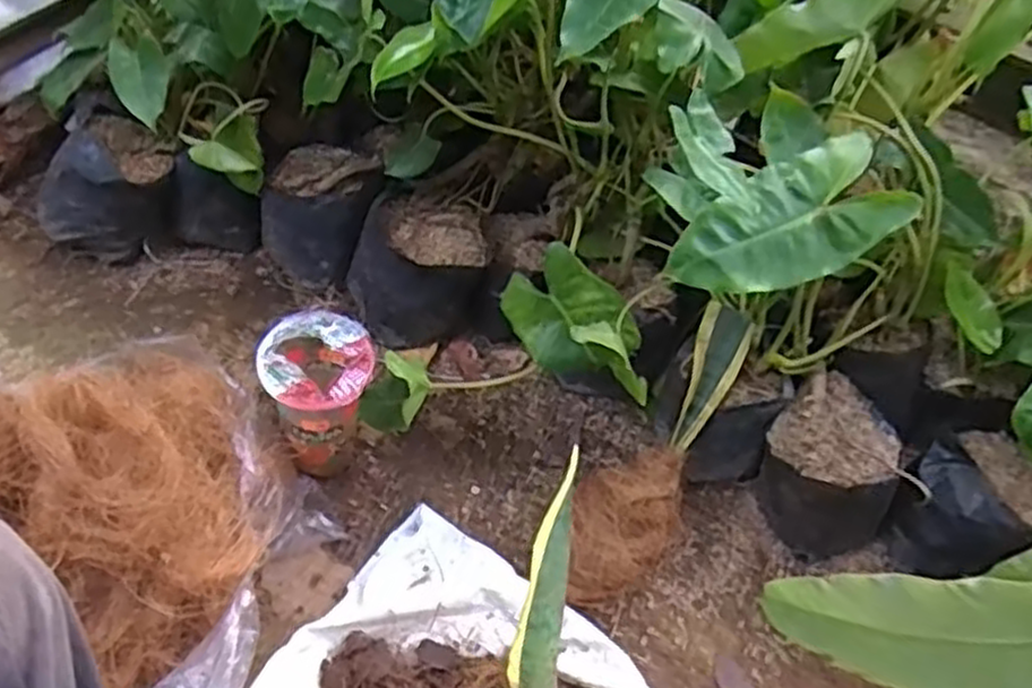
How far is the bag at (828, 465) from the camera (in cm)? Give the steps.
Endpoints: (829, 371), (829, 557)
Real size ≈ 16.3 cm
Apparent size = 557 − 371 = 186 px
Focal length ≈ 820 px
Depth = focal length × real size ÷ apparent size = 820 × 16.3 ÷ 186 = 71.9 cm
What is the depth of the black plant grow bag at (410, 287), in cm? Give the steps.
Endpoints: (409, 196), (362, 320)
Real size ≈ 13.4 cm
Apparent size = √((409 − 362)² + (320 − 196)²) = 133 px
Depth = focal length × real size ÷ apparent size = 820 × 13.4 ÷ 133 = 82.6 cm
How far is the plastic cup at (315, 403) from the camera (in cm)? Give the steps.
Endpoints: (315, 309), (315, 476)
Real size ≈ 14.6 cm
Apparent size = 476 − 309 = 167 px
Depth = focal length × real size ÷ apparent size = 820 × 14.6 ÷ 167 = 71.7 cm
